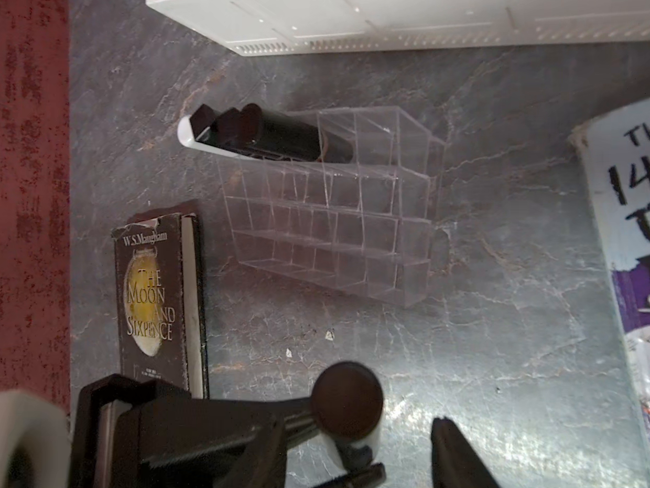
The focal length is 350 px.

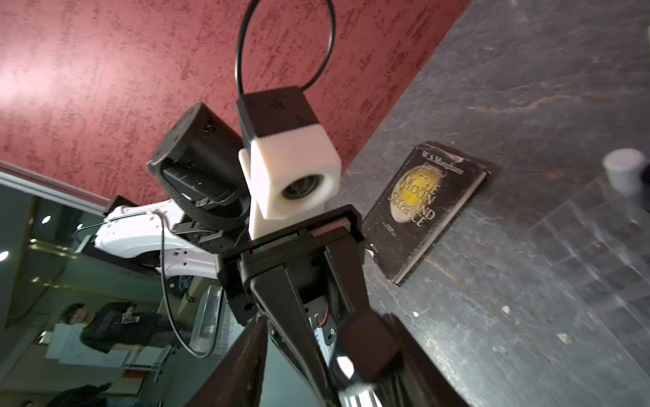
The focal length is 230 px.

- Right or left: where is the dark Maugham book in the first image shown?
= left
